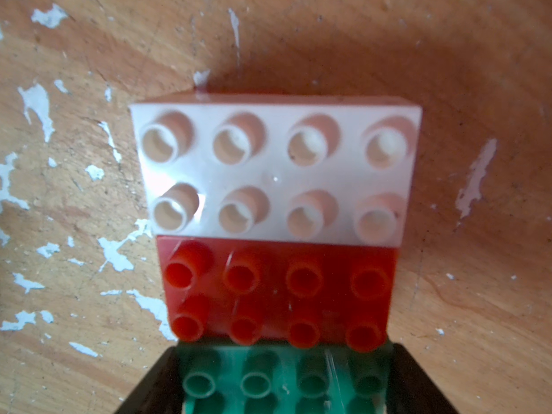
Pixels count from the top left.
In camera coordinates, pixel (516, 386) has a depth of 0.142 m.
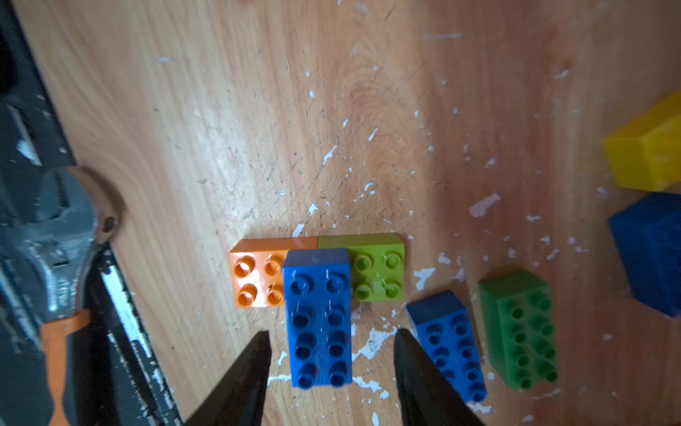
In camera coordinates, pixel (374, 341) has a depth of 0.161 m.
